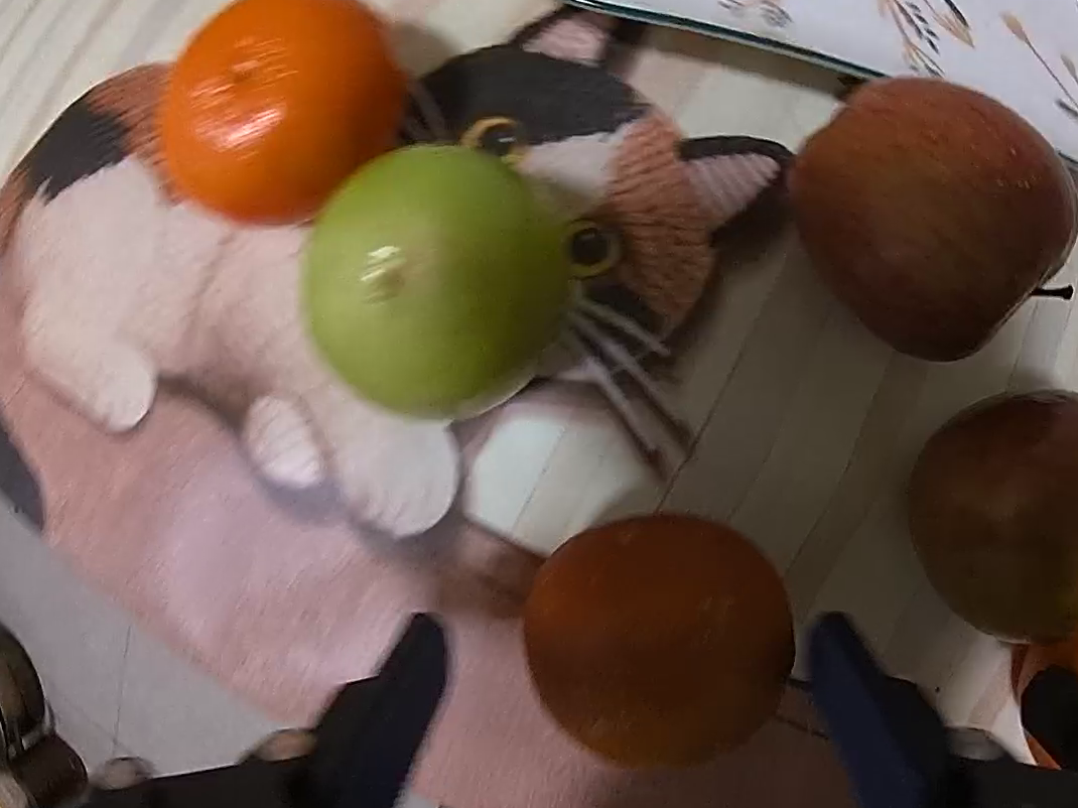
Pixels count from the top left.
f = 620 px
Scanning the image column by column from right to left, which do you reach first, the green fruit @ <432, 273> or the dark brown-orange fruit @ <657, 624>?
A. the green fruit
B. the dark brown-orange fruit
B.
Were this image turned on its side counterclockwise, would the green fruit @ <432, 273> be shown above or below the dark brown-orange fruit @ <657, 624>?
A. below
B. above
A.
